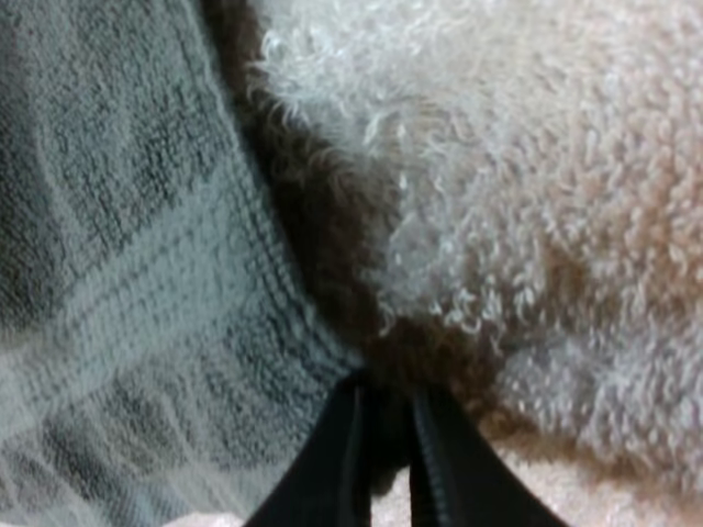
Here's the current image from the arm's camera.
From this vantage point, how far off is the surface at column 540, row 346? Depth: 10.7 centimetres.
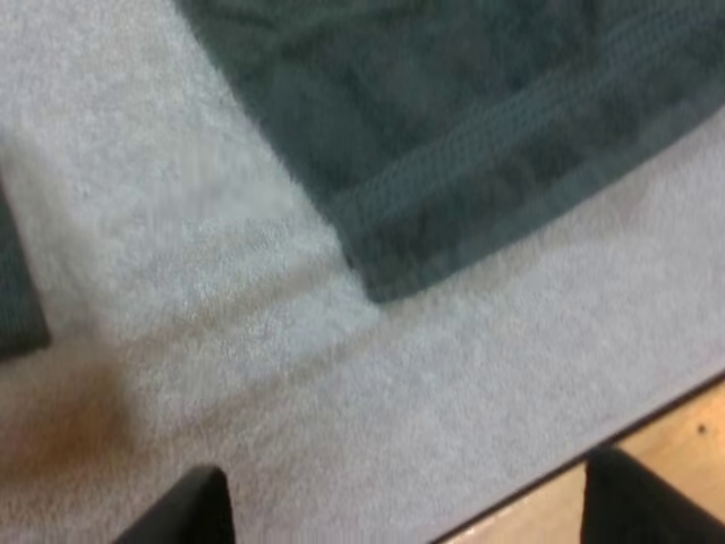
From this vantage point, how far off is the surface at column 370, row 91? Depth: 36.8 centimetres.
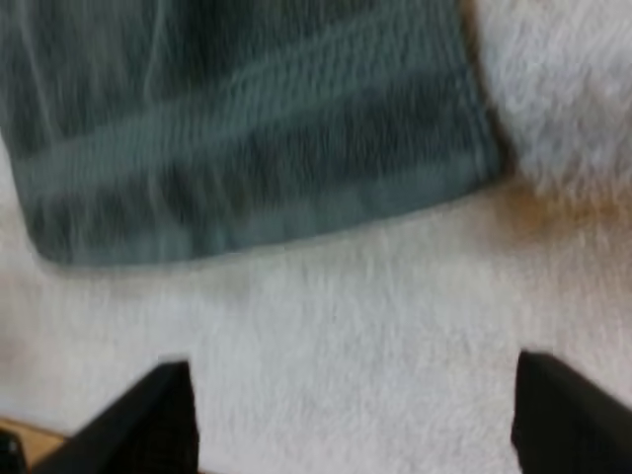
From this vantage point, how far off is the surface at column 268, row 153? Depth: 24.2 centimetres.
